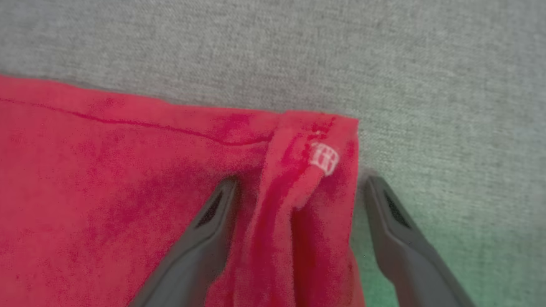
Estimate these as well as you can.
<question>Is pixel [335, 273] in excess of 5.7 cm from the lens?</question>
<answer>yes</answer>
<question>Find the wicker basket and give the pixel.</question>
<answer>no wicker basket in this image</answer>
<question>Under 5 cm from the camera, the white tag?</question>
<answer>no</answer>
